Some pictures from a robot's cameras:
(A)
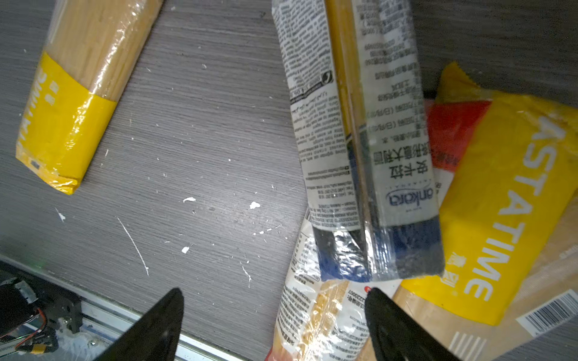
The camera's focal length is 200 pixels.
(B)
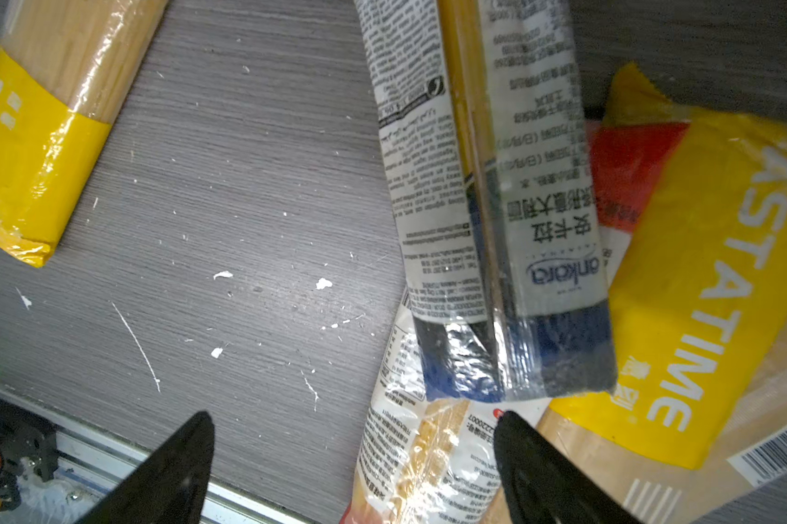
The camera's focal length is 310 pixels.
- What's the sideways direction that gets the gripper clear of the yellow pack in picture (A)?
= left
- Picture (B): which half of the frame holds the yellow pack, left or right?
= right
